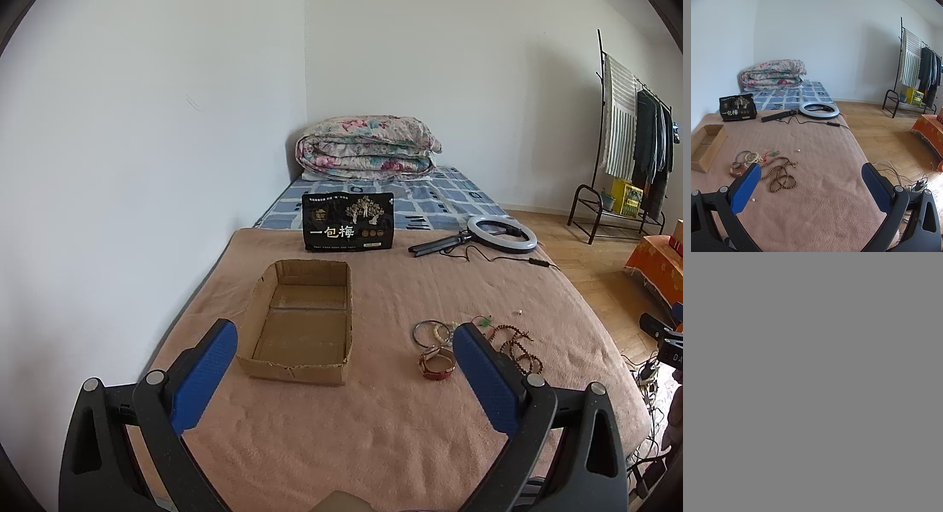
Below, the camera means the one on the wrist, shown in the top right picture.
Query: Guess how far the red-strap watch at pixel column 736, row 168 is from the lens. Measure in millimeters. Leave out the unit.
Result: 328
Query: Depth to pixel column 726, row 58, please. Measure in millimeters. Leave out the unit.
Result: 755
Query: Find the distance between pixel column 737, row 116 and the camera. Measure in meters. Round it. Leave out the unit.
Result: 0.58
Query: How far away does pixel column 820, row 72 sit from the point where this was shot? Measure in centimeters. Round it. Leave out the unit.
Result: 162
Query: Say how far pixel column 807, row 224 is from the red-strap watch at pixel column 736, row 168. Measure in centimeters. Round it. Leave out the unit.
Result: 29
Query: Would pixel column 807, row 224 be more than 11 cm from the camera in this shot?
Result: Yes
